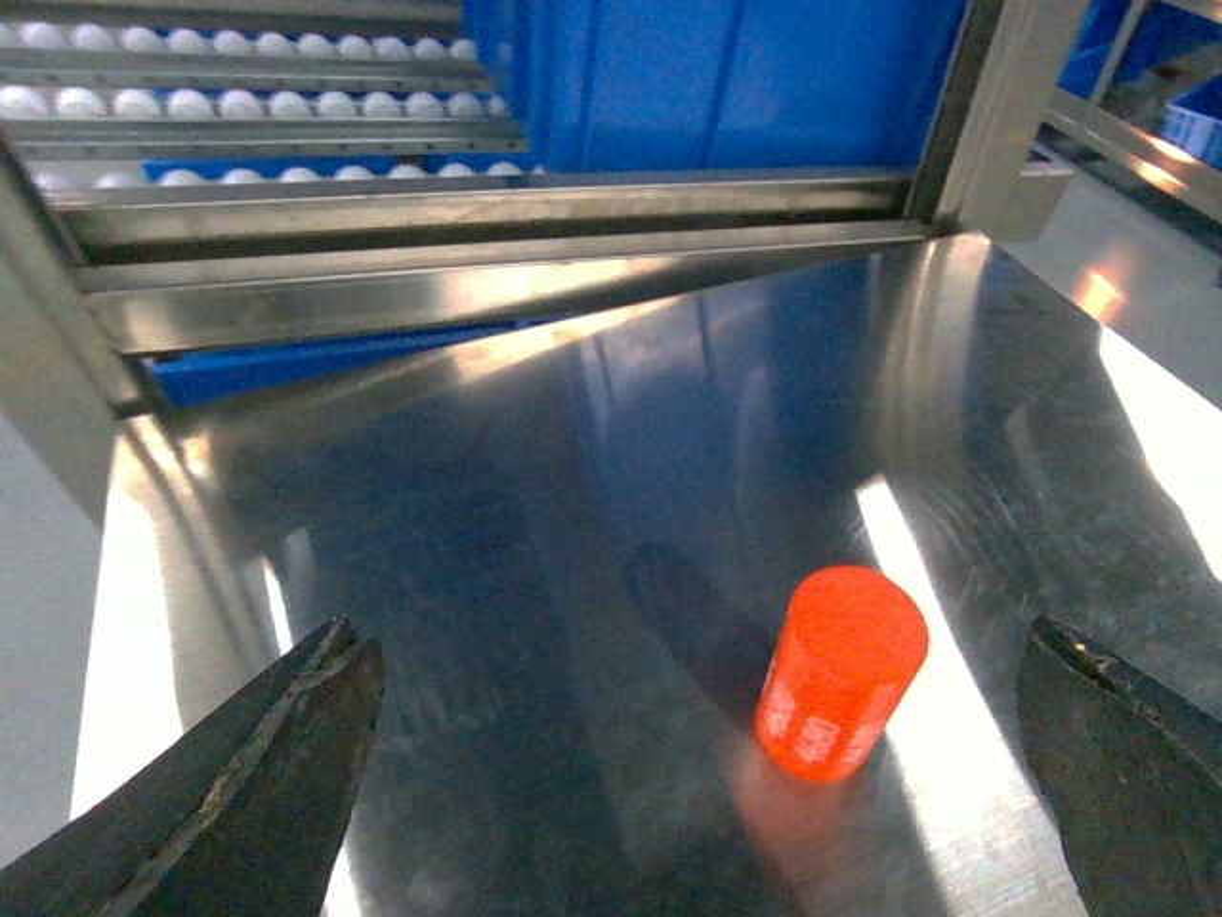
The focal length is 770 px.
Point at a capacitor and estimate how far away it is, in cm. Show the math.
Pixel: (839, 669)
Opposite edges: (777, 638), (893, 708)
Span in the image = √((893 - 777)² + (708 - 638)²) = 135 px
Actual span ≈ 4.4 cm
Distance from the camera = focal length × actual span / span in the image = 770 × 4.4 / 135 = 25.1 cm
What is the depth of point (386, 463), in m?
0.43
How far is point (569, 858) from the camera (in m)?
0.28
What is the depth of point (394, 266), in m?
0.48
